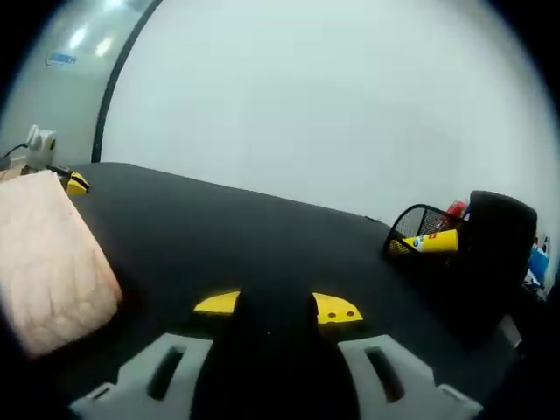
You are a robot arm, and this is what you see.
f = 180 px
- how far apart pixel (397, 160) and pixel (376, 83)
Answer in mm. Just the number.
= 259
- Give me the depth of pixel (428, 131). Answer in mm. Just the number.
= 426
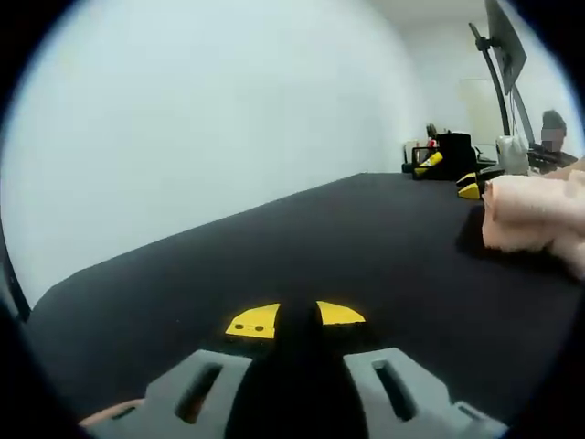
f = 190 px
- how far apart the black table at pixel (274, 247) and pixel (432, 210)
Answer in mm. Just the number.
= 233
- Give me the depth of the black table at pixel (274, 247). Answer in mm. Just the number.
= 225
